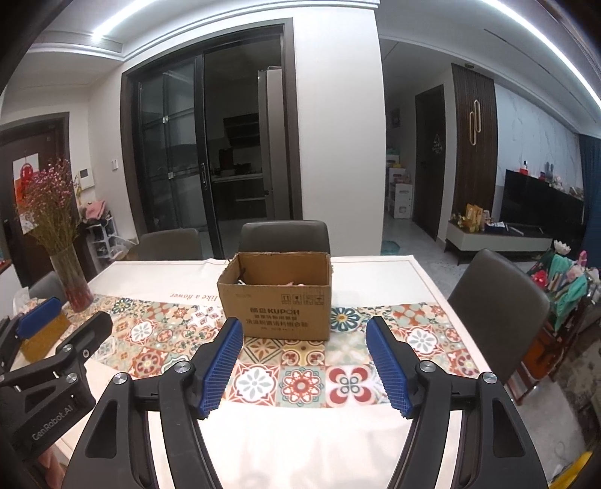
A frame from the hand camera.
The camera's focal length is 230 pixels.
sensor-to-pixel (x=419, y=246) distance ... 2650 millimeters.
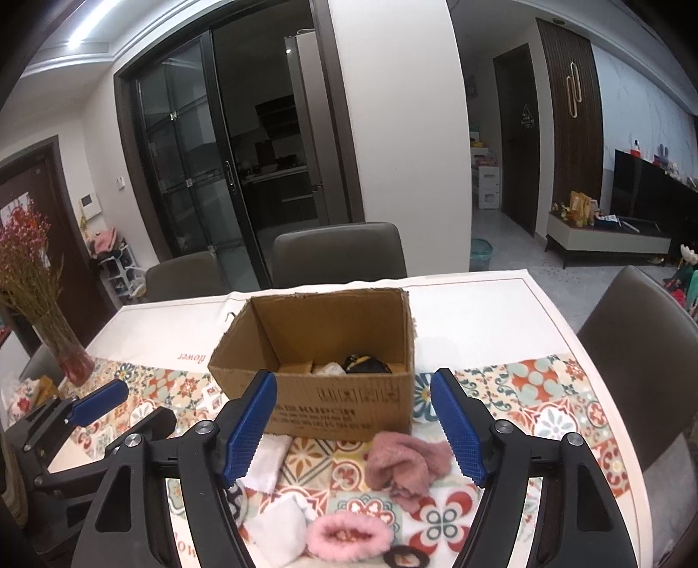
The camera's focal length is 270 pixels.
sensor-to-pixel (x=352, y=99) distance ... 1041 millimeters.
